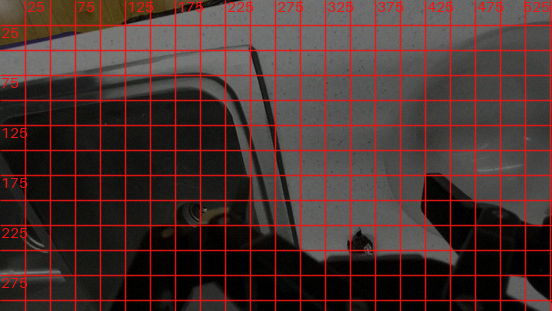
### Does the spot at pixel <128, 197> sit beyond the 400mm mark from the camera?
Yes.

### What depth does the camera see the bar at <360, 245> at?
428mm.

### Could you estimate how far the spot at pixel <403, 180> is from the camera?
372mm.

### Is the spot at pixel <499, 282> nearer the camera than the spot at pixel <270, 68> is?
Yes.

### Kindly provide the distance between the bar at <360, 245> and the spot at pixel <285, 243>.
363mm.

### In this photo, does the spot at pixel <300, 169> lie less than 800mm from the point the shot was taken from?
Yes.

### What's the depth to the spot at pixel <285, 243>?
96mm.

